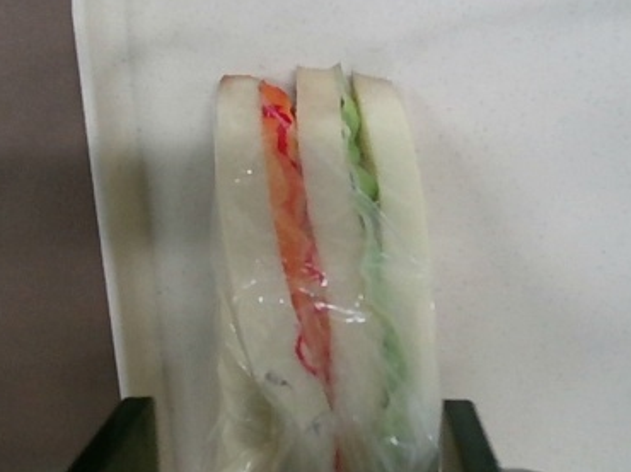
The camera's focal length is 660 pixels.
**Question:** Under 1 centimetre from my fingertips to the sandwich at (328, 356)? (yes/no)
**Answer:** No

